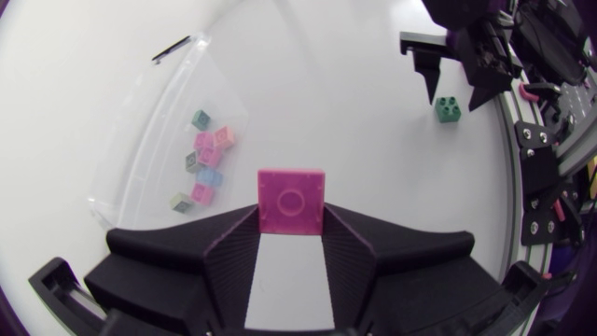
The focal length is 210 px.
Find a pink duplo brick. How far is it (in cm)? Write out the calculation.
Position in the image: (291, 187)
Endpoints: (259, 201), (323, 202)
Size in the image = √((323 - 259)² + (202 - 201)²) = 64 px
Physical size ≈ 2.9 cm
Distance from the camera = focal length · physical size / size in the image = 210 · 2.9 / 64 = 9.5 cm
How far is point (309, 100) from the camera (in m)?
0.34
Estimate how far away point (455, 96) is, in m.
0.24
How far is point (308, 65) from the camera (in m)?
0.38
